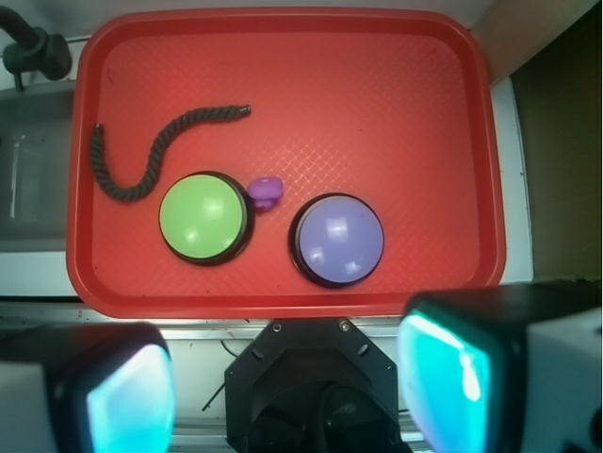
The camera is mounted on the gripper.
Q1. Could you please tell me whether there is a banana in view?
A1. No, there is no banana in view.

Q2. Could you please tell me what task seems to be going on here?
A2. Handling objects on a tray

Q3. Is the red tray near (x=377, y=93) less than 40 cm away from where the picture was taken?
A3. yes

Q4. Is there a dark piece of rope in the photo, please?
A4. Yes, there is.

